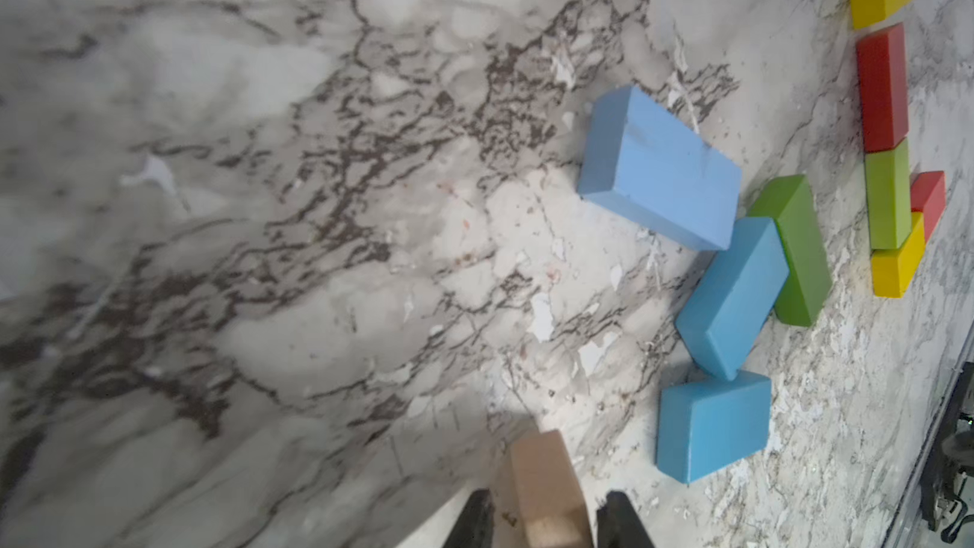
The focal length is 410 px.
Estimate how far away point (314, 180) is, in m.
0.082
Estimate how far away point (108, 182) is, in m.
0.065
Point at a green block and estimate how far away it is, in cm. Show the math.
Position in the image: (795, 250)
Opposite edges: (773, 178), (809, 326)
Size in the image = sqrt((809 - 773)^2 + (326 - 178)^2) = 152 px
Physical size ≈ 6.7 cm
Depth = focal length * physical size / size in the image = 410 * 6.7 / 152 = 18.1 cm
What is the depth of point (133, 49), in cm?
6.6
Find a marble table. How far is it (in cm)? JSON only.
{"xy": [211, 159], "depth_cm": 7.2}
